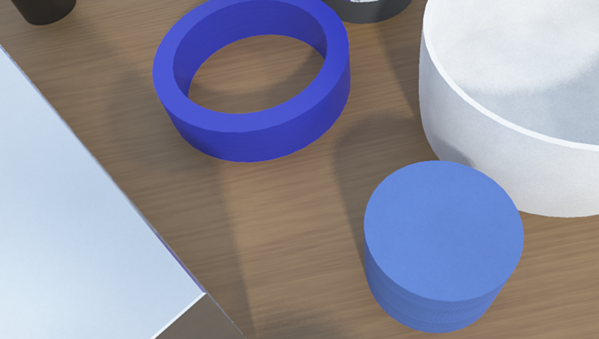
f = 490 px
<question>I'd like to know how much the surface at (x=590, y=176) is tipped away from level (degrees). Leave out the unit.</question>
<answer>89</answer>
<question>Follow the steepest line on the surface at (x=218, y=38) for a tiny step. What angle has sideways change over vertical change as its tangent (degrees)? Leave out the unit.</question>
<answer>0</answer>
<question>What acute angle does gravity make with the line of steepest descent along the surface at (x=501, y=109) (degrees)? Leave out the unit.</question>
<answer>90</answer>
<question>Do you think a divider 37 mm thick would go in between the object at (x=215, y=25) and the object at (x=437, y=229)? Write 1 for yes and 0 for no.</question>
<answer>1</answer>
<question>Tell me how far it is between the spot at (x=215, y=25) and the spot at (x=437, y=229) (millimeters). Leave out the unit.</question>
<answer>167</answer>
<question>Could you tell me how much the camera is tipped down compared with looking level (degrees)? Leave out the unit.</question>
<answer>57</answer>
